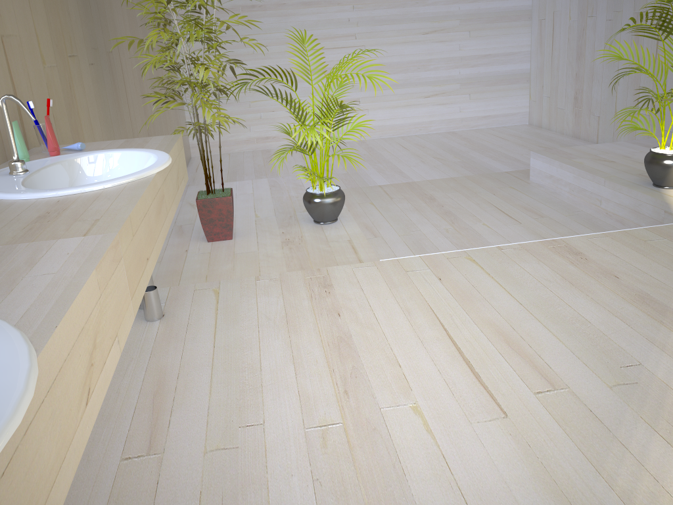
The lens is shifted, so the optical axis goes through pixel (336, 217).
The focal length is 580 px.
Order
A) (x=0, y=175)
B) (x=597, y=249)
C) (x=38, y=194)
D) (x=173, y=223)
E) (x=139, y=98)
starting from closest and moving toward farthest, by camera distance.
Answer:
(x=38, y=194)
(x=0, y=175)
(x=597, y=249)
(x=173, y=223)
(x=139, y=98)

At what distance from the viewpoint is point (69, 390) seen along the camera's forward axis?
0.73 meters

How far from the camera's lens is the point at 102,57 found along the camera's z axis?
334cm

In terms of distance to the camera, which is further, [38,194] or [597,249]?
[597,249]

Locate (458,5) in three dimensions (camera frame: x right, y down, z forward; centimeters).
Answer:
(155, -270, 740)

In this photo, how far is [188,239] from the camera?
11.3 feet

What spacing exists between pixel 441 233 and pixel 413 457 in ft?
8.44

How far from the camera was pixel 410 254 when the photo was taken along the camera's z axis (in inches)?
145

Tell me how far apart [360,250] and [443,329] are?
3.07ft

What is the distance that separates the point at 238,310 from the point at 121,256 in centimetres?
145

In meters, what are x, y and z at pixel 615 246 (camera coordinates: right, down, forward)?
(1.38, 0.14, 2.87)

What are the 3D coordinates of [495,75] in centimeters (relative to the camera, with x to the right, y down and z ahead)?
(211, -188, 774)

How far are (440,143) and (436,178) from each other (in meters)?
1.73

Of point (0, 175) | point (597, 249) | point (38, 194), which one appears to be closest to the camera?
point (38, 194)

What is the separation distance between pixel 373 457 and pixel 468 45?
685 centimetres

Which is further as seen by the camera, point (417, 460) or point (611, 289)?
point (611, 289)

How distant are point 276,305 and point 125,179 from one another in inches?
46.6

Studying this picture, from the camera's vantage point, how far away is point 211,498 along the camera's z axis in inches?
57.8

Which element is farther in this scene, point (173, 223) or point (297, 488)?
point (173, 223)

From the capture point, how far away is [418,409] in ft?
5.75

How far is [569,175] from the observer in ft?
14.8

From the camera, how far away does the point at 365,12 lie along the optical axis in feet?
23.8

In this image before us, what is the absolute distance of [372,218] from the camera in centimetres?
444
